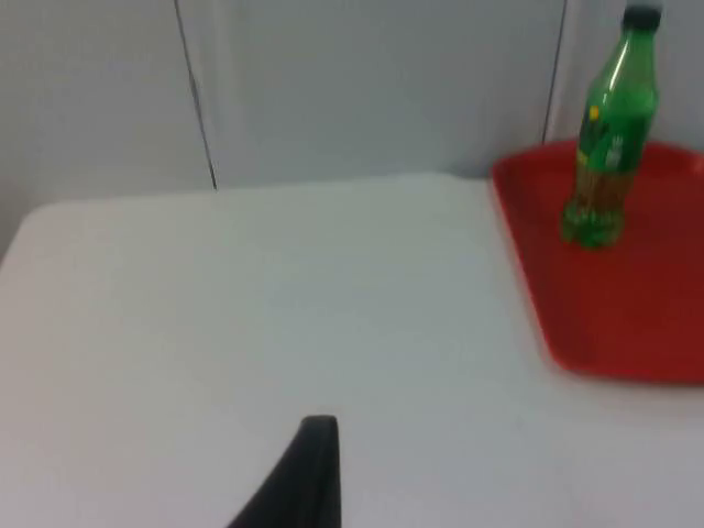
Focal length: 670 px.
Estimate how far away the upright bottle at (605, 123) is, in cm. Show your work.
True span: about 5.6 cm
Edges: (582, 118), (646, 132)
Span in pixels = sqrt((646 - 582)^2 + (132 - 118)^2) = 66 px
Depth = focal length * true span / span in pixels = 670 * 5.6 / 66 = 56.8 cm
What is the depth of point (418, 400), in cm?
53.9
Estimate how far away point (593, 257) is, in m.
0.68
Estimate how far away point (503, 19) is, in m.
0.71
